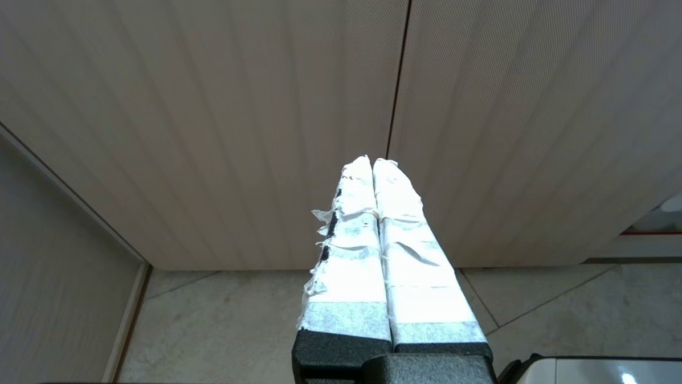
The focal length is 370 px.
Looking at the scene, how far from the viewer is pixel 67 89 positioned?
0.351 meters

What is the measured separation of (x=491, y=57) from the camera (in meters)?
0.329

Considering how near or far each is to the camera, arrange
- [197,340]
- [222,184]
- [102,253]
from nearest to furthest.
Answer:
[222,184] → [102,253] → [197,340]

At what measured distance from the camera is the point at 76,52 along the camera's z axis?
12.55 inches

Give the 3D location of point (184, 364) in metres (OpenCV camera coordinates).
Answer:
(-0.284, 0.313, 0.667)

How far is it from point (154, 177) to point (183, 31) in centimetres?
22.7

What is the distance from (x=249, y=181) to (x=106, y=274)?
35.9 cm

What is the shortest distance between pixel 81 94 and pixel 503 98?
41.3cm

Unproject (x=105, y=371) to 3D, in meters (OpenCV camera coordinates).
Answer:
(-0.402, 0.307, 0.628)

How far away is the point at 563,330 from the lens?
0.700m

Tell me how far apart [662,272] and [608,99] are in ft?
2.033

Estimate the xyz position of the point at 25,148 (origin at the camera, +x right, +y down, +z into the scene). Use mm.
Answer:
(-377, -51, 440)

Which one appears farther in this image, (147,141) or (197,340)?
(197,340)

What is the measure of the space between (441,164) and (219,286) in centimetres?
51.7

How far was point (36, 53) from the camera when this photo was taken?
1.048 ft

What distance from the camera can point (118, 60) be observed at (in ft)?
1.068

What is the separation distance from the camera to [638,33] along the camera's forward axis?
30.9 centimetres

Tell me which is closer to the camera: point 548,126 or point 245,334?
point 548,126

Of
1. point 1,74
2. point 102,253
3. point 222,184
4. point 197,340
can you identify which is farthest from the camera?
point 197,340

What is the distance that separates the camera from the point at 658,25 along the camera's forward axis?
0.996ft

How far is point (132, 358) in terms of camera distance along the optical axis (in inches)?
26.35

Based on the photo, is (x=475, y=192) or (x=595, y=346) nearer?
(x=475, y=192)

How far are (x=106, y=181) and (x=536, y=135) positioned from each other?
527 millimetres
